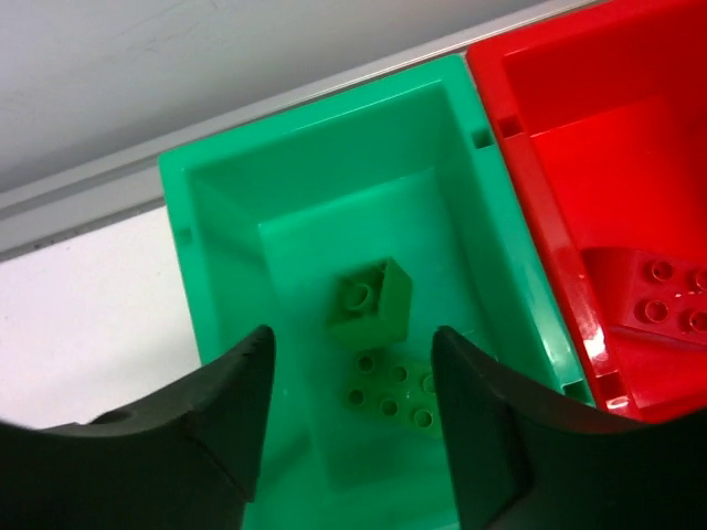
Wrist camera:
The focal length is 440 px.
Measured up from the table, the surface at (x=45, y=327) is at 0.0 cm.
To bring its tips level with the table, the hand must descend 7.4 cm.
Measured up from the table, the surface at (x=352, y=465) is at 0.0 cm.
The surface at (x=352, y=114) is 8.1 cm above the table.
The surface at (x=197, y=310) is 8.0 cm above the table.
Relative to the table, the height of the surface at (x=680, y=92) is 2.0 cm.
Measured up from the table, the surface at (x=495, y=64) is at 8.4 cm.
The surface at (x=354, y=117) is 8.0 cm above the table.
